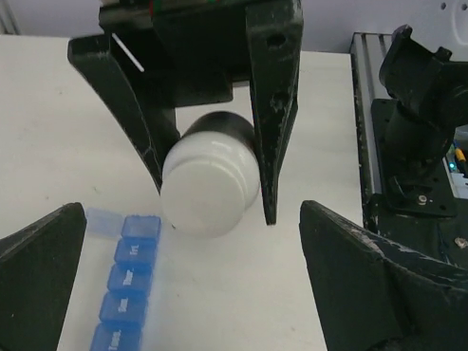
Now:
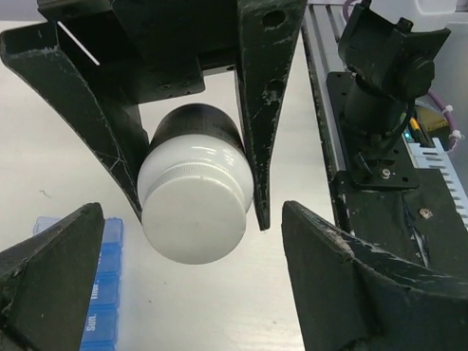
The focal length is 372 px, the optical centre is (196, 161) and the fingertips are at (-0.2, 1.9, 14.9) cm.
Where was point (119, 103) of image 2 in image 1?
[157, 104]
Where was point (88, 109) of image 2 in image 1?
[129, 104]
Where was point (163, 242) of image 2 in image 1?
[177, 218]
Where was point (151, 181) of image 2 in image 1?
[171, 166]
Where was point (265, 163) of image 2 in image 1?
[271, 163]
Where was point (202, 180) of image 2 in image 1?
[211, 167]
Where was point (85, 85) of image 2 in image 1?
[128, 84]
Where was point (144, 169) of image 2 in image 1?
[168, 157]
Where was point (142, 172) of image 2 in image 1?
[167, 159]
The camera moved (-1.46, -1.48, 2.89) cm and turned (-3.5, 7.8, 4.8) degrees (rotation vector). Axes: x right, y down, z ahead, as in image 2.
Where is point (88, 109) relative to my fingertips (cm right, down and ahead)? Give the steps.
Match in image 1: (129, 104)
Lens distortion: small
Without the rotation = (129, 104) rotated by (3.5, -7.8, -4.8) degrees = (68, 86)
Parallax in y = 86 - 109 = -23 px
Pixels from centre = 86 - 161 = -75 px
Depth = (focal length * move down - pixels from centre * move ahead) / parallax = (372 * (-1.48) - (-75) * 2.89) / (-23) = (-550.56 - (-216.75)) / (-23) = -333.81 / (-23) = 14.5 cm
Right of the camera = (x - centre x) * depth / focal length = (88 - 196) * 14.5 / 372 = -4.2 cm
Down from the camera = (y - centre y) * depth / focal length = (109 - 161) * 14.5 / 372 = -2.0 cm
From the fingertips = (right, down, depth) - fingertips = (-4.2, -2.0, 14.5) - (-0.2, 1.9, 14.9) = (-4.0, -3.9, -0.4) cm
Is that point where the fingertips would close? no
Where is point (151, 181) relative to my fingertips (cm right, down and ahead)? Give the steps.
Match in image 1: (171, 166)
Lens distortion: small
Without the rotation = (171, 166) rotated by (3.5, -7.8, -4.8) degrees = (119, 147)
Parallax in y = 147 - 181 = -34 px
Pixels from centre = 147 - 161 = -14 px
Depth = (focal length * move down - pixels from centre * move ahead) / parallax = (372 * (-1.48) - (-14) * 2.89) / (-34) = (-550.56 - (-40.46)) / (-34) = -510.1 / (-34) = 15.0 cm
Right of the camera = (x - centre x) * depth / focal length = (151 - 196) * 15.0 / 372 = -1.8 cm
Down from the camera = (y - centre y) * depth / focal length = (181 - 161) * 15.0 / 372 = 0.8 cm
From the fingertips = (right, down, depth) - fingertips = (-1.8, 0.8, 15.0) - (-0.2, 1.9, 14.9) = (-1.6, -1.1, 0.1) cm
Is that point where the fingertips would close? maybe
